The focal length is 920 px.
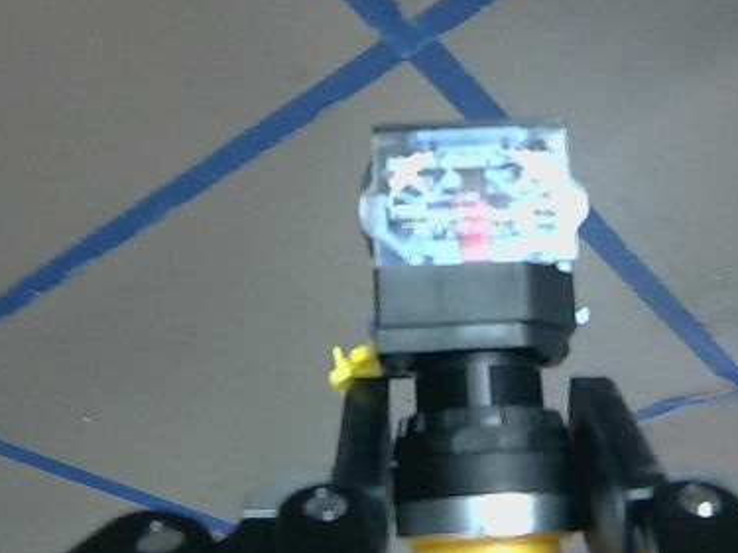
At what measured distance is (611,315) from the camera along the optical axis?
1.142ft

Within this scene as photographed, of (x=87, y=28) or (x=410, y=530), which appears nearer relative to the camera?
(x=410, y=530)

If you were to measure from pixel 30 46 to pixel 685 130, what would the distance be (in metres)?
0.186

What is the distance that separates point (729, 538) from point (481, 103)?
17.1 cm

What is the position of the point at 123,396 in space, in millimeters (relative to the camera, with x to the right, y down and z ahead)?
(-92, 44, 355)

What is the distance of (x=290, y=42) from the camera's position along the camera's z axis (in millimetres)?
233

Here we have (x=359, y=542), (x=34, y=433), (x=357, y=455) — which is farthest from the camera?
(x=34, y=433)

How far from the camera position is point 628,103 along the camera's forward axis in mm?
262

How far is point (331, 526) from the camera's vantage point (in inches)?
4.30

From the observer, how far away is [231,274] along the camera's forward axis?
30.4 cm

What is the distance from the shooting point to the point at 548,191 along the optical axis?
0.478ft

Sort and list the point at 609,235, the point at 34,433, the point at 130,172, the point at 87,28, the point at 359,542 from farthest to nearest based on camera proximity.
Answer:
1. the point at 34,433
2. the point at 609,235
3. the point at 130,172
4. the point at 87,28
5. the point at 359,542

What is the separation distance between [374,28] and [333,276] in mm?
102

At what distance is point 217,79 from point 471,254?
12.2 centimetres

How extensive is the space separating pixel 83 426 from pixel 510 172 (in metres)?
0.267

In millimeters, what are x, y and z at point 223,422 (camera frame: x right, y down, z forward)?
(-58, 58, 378)

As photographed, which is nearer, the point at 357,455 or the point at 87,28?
the point at 357,455

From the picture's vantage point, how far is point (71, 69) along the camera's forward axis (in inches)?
9.19

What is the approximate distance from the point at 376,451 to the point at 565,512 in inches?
1.18

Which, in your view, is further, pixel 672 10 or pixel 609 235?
pixel 609 235

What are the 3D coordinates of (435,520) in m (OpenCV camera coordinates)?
(0.010, 0.035, 0.134)

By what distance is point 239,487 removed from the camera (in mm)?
423

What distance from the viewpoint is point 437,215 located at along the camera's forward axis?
0.475ft
